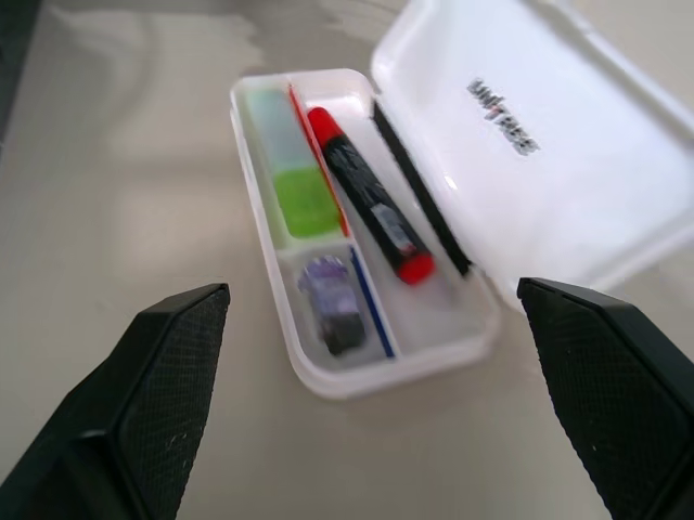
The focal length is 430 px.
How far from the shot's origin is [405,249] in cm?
20.2

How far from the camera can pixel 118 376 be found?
0.061m

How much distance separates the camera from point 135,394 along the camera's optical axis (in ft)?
0.193

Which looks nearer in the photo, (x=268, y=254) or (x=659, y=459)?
(x=659, y=459)

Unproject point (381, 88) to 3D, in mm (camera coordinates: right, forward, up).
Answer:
(25, 271, 109)

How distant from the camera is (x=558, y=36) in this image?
6.96 inches

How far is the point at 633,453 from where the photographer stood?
6.4cm

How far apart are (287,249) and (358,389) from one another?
3.09 inches

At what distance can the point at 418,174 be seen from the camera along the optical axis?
238mm

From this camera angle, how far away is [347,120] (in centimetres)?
27.5

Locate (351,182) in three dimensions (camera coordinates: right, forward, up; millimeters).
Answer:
(6, 231, 41)

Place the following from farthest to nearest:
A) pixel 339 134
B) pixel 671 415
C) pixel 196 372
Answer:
pixel 339 134 → pixel 196 372 → pixel 671 415

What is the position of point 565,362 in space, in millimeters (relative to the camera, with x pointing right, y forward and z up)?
(44, 82, -20)

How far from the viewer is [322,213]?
22.0cm

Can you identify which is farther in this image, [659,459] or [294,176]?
[294,176]

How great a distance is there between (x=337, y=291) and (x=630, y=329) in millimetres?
134

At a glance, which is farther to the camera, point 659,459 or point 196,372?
point 196,372

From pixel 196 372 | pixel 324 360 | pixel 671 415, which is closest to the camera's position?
pixel 671 415

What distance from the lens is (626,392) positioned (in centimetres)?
6.5

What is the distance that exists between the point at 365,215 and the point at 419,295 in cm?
5.1

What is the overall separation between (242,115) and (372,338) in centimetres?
16.2

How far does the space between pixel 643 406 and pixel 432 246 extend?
0.519 ft

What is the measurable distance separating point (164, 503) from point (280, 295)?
0.410 feet
